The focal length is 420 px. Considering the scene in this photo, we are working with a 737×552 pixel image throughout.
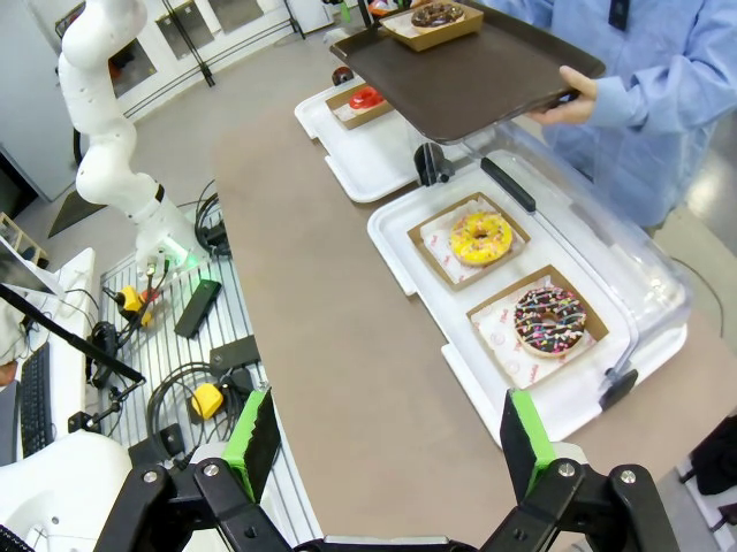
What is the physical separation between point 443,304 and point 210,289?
0.593 metres

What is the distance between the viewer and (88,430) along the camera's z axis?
2.408 feet

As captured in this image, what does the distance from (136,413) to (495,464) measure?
2.524 feet

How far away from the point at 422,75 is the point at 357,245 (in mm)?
296

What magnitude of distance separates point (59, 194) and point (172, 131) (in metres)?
1.707

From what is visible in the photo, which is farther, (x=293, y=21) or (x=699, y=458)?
(x=293, y=21)

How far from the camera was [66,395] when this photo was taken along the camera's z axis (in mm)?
812

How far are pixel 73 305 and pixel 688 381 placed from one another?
1.395m

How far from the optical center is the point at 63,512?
370 millimetres

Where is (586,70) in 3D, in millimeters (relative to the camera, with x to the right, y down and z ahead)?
(291, -294, 469)

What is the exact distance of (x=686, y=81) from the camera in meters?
0.386

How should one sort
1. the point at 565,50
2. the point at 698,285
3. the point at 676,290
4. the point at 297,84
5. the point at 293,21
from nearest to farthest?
1. the point at 676,290
2. the point at 565,50
3. the point at 698,285
4. the point at 297,84
5. the point at 293,21

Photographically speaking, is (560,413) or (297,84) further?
(297,84)

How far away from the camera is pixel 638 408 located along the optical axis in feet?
1.424

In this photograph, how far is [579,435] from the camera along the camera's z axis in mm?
441

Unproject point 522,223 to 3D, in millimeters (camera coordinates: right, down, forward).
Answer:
(231, -96, 620)

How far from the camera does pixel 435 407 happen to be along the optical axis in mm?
515

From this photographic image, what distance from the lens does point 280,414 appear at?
565 millimetres

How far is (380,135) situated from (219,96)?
121.25 inches

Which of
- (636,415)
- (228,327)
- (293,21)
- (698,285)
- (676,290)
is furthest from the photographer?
(293,21)

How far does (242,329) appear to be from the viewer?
85.7cm

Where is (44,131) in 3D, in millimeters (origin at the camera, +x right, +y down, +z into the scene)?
(-3241, -1509, 2981)

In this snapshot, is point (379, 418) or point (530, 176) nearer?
point (530, 176)
